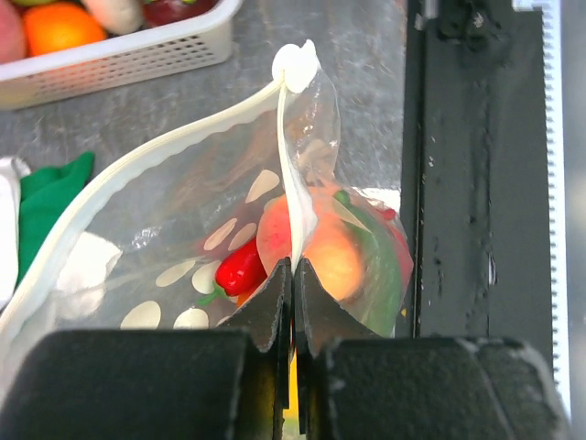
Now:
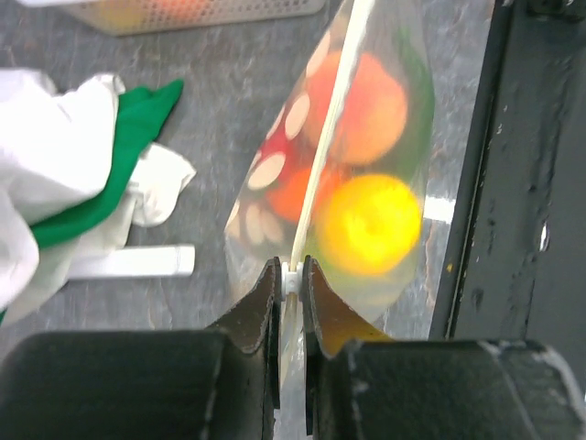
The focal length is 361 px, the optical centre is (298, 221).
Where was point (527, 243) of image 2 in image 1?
[476, 277]
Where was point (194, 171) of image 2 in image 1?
[120, 251]
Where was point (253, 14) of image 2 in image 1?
[157, 71]
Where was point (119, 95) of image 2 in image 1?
[21, 180]
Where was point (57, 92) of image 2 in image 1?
out of view
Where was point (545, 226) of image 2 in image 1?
[490, 260]
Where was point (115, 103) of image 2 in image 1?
[16, 190]
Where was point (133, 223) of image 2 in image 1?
[59, 318]
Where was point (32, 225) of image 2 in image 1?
out of view
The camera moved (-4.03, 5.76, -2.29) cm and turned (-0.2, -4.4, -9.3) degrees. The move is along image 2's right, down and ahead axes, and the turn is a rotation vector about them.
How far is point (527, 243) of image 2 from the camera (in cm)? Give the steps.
Same point in image 1: (476, 277)
Lens distortion: small
Without the rotation = (476, 277) rotated by (0.2, 4.4, 9.3) degrees = (500, 309)
Disparity in y = 309 - 243 = 66 px
Pixels from centre = 309 - 221 = 88 px
Depth = (focal length * move down - pixels from centre * move ahead) / disparity = (361 * 5.76 - 88 * (-2.29)) / 66 = (2079.36 - (-201.52)) / 66 = 2280.88 / 66 = 34.6 cm
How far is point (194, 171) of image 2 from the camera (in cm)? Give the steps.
Same point in image 1: (120, 251)
Lens distortion: small
Without the rotation = (120, 251) rotated by (0.2, 4.4, 9.3) degrees = (151, 223)
Disparity in y = 223 - 171 = 52 px
Pixels from centre = 223 - 221 = 2 px
Depth = (focal length * move down - pixels from centre * move ahead) / disparity = (361 * 5.76 - 2 * (-2.29)) / 52 = (2079.36 - (-4.58)) / 52 = 2083.94 / 52 = 40.1 cm
